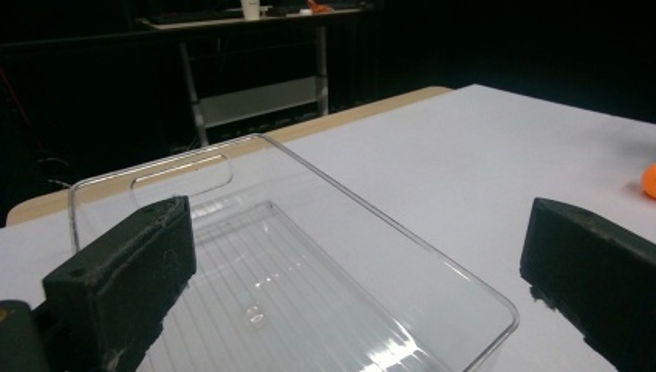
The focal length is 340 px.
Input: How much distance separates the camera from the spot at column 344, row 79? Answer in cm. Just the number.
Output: 240.2
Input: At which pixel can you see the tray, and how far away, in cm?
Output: column 294, row 272, 27.4 cm
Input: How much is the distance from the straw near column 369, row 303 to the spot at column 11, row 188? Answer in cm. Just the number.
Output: Not in this picture.
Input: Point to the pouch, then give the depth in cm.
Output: Pouch not visible.
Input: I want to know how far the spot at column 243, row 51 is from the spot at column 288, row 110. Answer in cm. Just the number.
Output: 49.6
